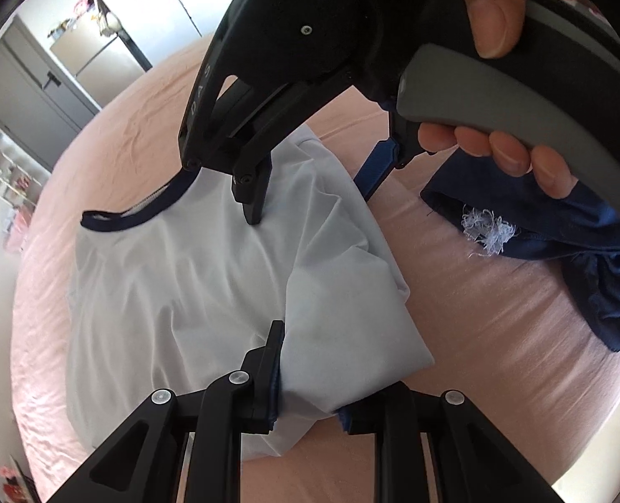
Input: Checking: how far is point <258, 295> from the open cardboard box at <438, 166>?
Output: No open cardboard box in view, so I can't say.
Input: Estimate the distance from the camera to point <214, 291>.
Output: 0.161 meters
Input: is the camera less than 0.2 meters away from point <507, 387>
Reply YES or NO.
Output: YES
